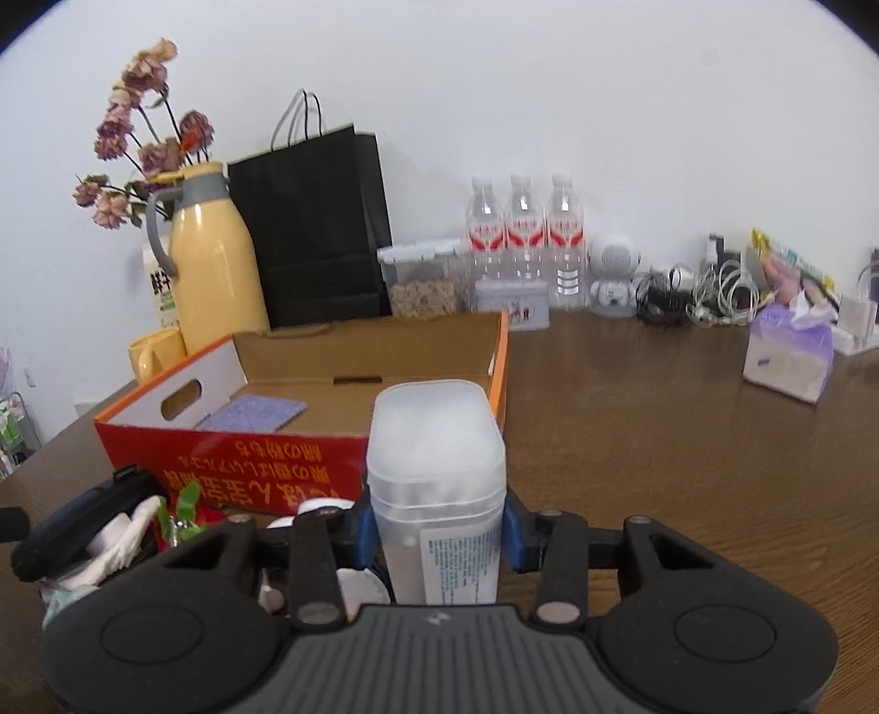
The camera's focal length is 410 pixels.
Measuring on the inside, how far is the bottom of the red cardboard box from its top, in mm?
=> 70 mm
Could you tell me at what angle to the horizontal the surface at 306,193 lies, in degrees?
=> 88°
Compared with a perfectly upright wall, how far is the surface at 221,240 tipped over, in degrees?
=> 11°
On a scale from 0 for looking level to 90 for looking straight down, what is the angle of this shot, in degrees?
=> 20°
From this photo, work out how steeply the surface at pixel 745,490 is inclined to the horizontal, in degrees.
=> 0°
